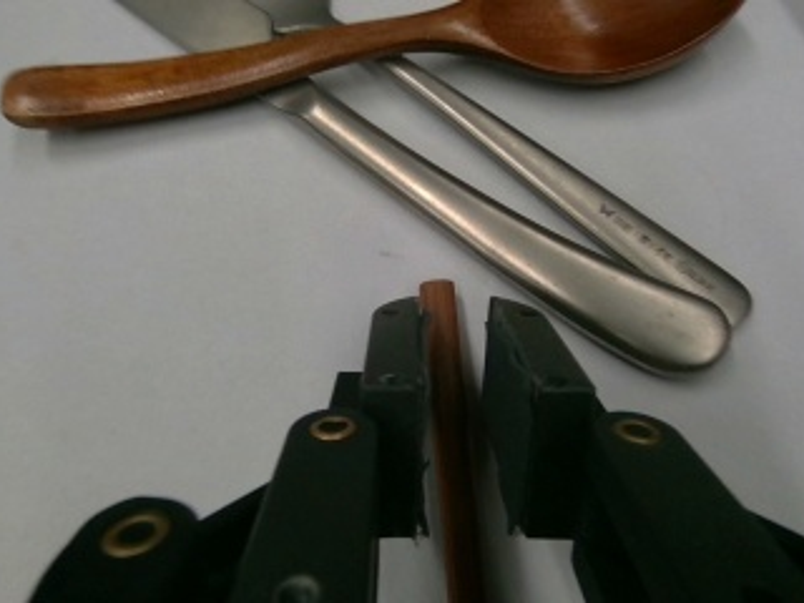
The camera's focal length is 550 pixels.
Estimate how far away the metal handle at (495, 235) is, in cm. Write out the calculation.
Actual size ≈ 9.5 cm
Edge pixels: (339, 149), (717, 358)
Size in pixels = √((717 - 339)² + (358 - 149)²) = 432 px
Depth = focal length × actual size / size in pixels = 550 × 9.5 / 432 = 12.1 cm
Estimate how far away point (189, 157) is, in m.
0.137
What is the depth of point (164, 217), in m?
0.131
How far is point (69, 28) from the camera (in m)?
0.155
